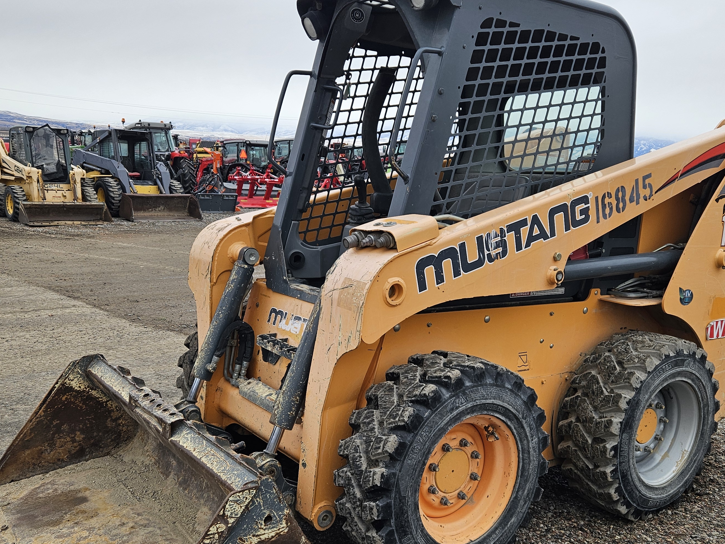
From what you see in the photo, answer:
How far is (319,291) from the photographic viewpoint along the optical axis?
3.23 m

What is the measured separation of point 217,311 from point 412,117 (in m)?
1.38

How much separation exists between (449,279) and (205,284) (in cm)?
152

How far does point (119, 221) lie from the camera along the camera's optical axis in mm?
18976

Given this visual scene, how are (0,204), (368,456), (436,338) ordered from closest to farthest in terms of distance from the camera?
(368,456) → (436,338) → (0,204)

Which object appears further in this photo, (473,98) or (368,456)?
(473,98)

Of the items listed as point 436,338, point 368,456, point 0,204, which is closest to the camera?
point 368,456

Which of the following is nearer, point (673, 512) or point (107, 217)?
point (673, 512)

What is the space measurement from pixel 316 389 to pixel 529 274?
3.43 ft

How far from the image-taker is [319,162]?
12.2 feet

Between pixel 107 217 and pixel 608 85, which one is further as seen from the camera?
pixel 107 217

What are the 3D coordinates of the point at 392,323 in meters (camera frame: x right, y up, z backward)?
(0.11, -0.19, -2.60)

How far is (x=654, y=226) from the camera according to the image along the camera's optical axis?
148 inches

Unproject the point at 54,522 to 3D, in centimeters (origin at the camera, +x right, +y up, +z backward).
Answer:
(-133, -108, -296)

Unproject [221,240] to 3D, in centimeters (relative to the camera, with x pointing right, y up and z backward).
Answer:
(-74, 16, -368)

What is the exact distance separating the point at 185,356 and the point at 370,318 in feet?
5.42

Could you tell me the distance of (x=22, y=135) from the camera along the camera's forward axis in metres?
20.2

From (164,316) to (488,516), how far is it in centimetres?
600

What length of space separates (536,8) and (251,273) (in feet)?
5.99

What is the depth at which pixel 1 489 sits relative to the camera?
10.7 ft

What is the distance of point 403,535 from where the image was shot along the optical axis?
2503 mm

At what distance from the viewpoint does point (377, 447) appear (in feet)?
8.11

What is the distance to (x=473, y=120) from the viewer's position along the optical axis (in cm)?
320
